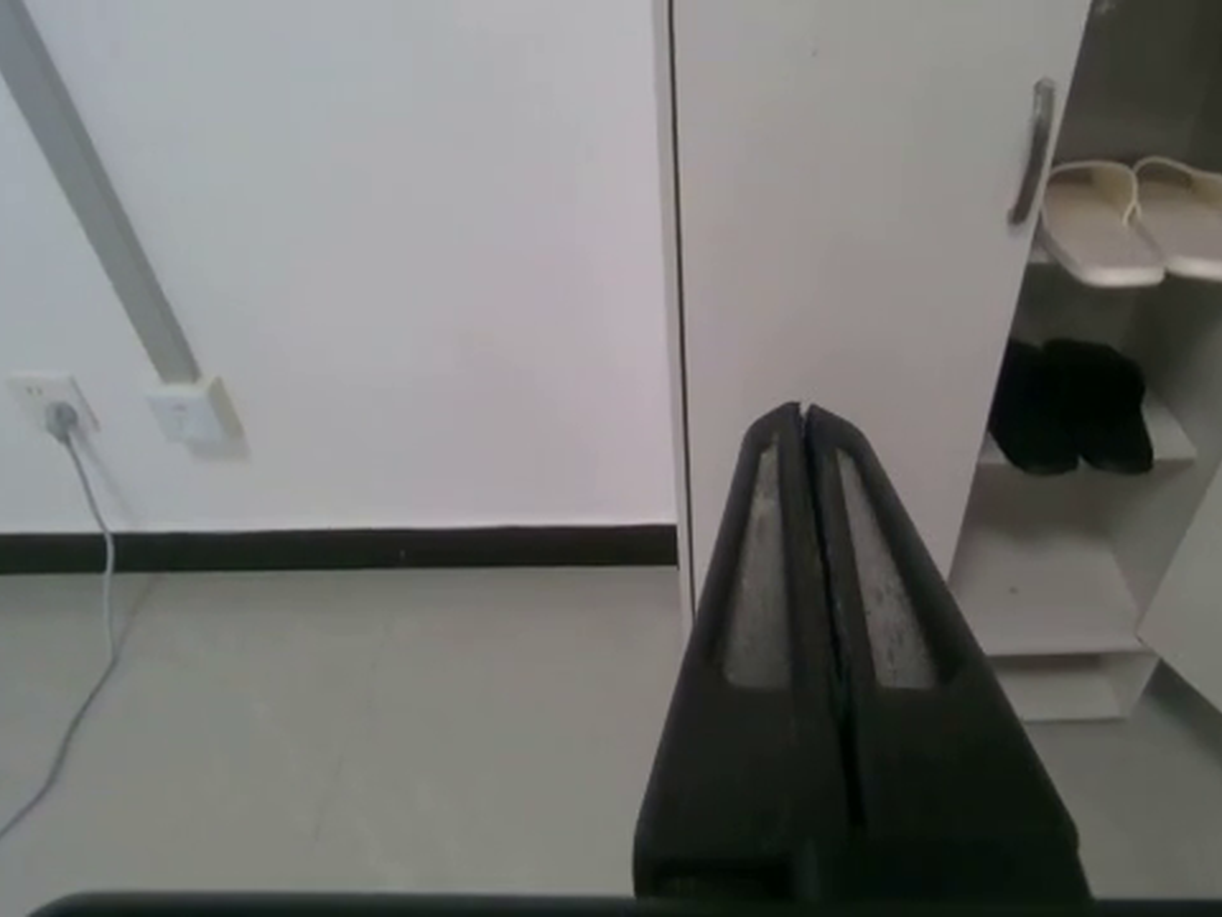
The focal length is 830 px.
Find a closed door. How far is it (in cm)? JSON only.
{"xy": [854, 255], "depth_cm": 64.2}
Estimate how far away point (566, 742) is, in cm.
106.6
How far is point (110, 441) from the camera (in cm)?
111.5
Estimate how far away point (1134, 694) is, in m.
1.040
